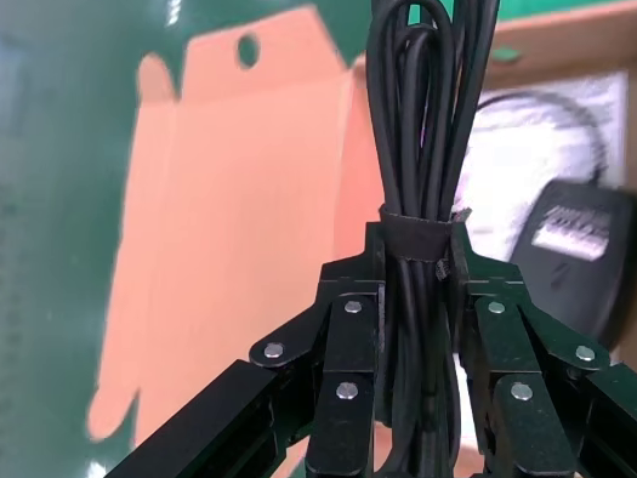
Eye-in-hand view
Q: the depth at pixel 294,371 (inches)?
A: Close to 4.2 inches.
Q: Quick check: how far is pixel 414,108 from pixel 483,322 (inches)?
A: Just about 2.5 inches.
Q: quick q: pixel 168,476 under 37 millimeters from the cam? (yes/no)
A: No
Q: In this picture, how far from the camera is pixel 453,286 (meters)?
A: Roughly 0.140 meters.
